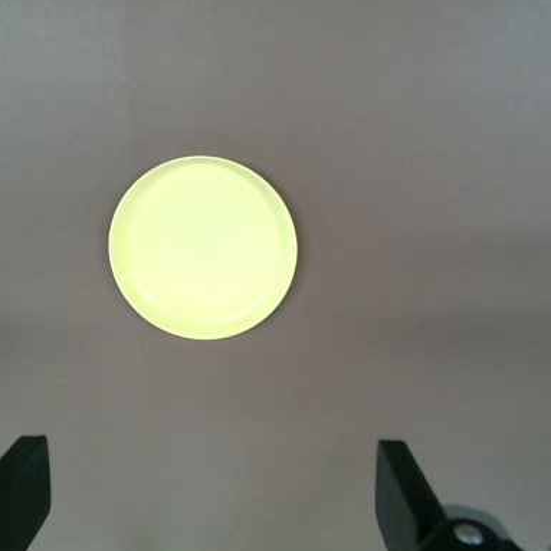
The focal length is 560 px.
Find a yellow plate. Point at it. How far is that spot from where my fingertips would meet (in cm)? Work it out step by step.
Where the fingertips would meet: pixel (218, 453), depth ~ 16.4 cm
Yellow plate: pixel (202, 238), depth ~ 56.0 cm
Ahead = object depth - fingertip depth = 56.0 - 16.4 = 39.6 cm
Right of the fingertips ~ -4.2 cm
Down from the fingertips ~ -7.3 cm
Straight-line distance = sqrt(ahead**2 + right**2 + down**2) = sqrt(39.6**2 + (-4.2)**2 + (-7.3)**2) = 40.5 cm
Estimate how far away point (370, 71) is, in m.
0.52
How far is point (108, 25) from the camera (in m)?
0.52
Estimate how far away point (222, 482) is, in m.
0.63
